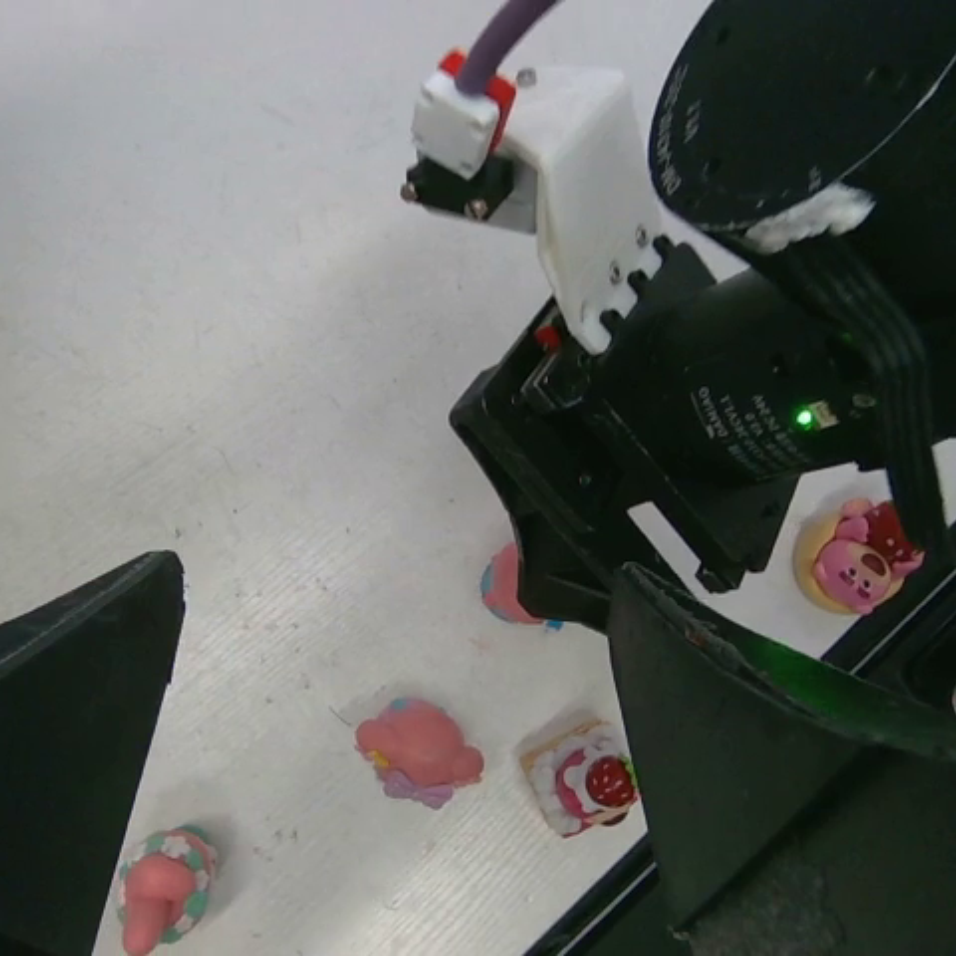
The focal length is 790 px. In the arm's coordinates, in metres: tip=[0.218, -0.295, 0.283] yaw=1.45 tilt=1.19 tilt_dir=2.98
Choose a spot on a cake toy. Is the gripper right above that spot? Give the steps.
Cake toy: at (580, 773)
Where the gripper would land: (365, 672)
Offset right in the picture ≈ 0.095 m
Offset up in the picture ≈ -0.046 m
Picture right, in the arm's axes = (cos(yaw), sin(yaw)) = (cos(1.45), sin(1.45)) = (0.121, 0.993)
Picture up, in the arm's axes = (-sin(yaw), cos(yaw)) = (-0.993, 0.121)
Move = offset right × picture right + offset up × picture up = 0.095 × (0.121, 0.993) + (-0.046) × (-0.993, 0.121) = (0.057, 0.089) m
Goal = tip + move = (0.218, -0.295) + (0.057, 0.089) = (0.275, -0.206) m
Length of the move = √(0.057² + 0.089²) = 0.106 m
Lined up (within 0.02 m)? 0.106 ≥ 0.02, so no
